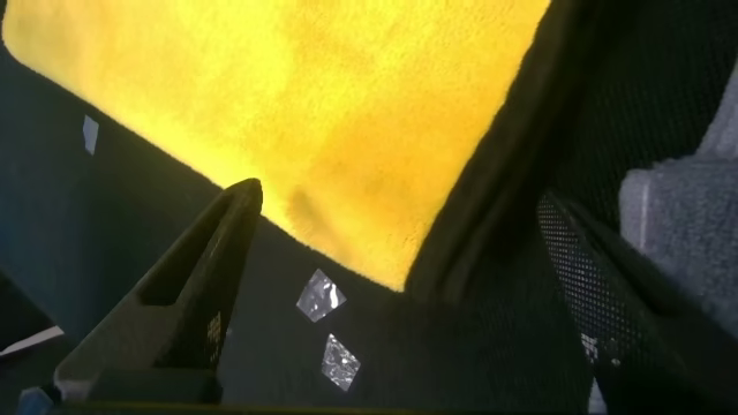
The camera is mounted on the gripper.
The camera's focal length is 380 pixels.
What's the depth to the surface at (302, 150)? In cm, please. No need to be exact. Leave out the unit. -> 15
Which one's nearer, the surface at (348, 242) or the grey towel at (680, 219)? -> grey towel at (680, 219)
Let me know the depth of the surface at (382, 347). In cm, please. No need to be exact. Leave out the unit. -> 17
dist the surface at (413, 286) to the grey towel at (680, 219)? In cm, please. No need to be exact. Leave out the unit. -> 9
How far does the camera sit from the surface at (149, 376)? In cm, please. No need to be exact. Leave out the unit. -> 6
